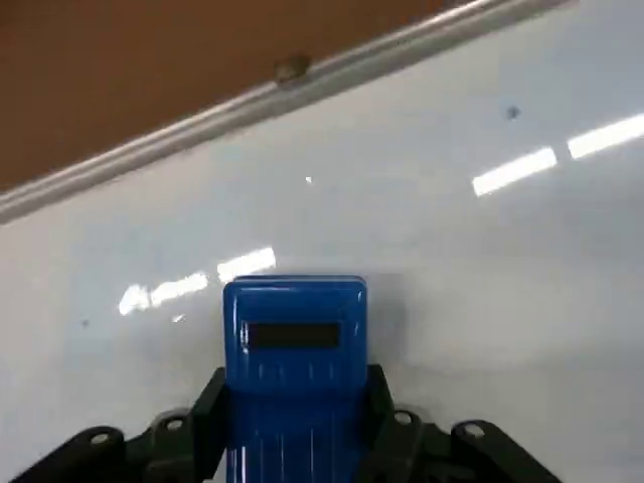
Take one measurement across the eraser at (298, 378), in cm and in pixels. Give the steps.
Actual size ≈ 4.7 cm
Edge pixels: (226, 378), (366, 378)
Size in pixels = 366 - 226 = 140 px
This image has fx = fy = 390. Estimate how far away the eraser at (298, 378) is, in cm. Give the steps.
Distance = focal length · actual size / size in pixels = 390 · 4.7 / 140 = 13.1 cm
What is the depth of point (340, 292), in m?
0.128
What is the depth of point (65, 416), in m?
0.201
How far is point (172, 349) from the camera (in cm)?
18.7
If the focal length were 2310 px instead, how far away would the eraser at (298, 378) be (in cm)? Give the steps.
Distance = focal length · actual size / size in pixels = 2310 · 4.7 / 140 = 77.5 cm
